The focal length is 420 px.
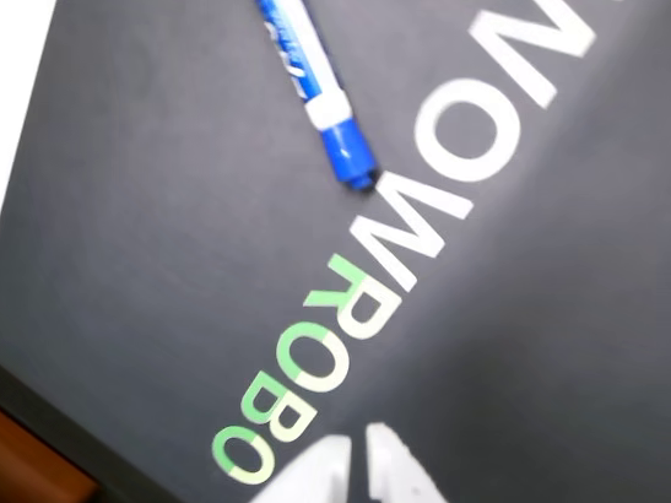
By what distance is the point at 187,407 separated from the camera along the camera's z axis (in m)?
0.255

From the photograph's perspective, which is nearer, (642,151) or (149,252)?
(642,151)

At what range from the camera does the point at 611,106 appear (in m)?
0.158

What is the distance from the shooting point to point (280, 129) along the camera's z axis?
0.633ft

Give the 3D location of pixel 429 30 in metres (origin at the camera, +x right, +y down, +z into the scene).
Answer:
(0.037, -0.087, 0.166)

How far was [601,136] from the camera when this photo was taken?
16.2 centimetres

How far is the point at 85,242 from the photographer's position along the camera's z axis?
239mm

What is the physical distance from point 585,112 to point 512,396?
0.129 m

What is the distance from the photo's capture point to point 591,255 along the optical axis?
175 mm

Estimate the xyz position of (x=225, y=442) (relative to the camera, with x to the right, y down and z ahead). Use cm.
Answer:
(-6.5, 11.3, 25.5)

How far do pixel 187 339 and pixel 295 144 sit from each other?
127mm

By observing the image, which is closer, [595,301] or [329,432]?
[595,301]

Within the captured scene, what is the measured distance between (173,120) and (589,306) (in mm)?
206

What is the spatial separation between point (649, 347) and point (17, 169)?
1.069 feet

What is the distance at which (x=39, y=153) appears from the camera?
9.08 inches

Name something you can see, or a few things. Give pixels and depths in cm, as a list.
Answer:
- marker (299,61): 16.7 cm

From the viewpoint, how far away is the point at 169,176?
214 mm

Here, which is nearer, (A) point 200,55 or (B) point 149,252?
(A) point 200,55
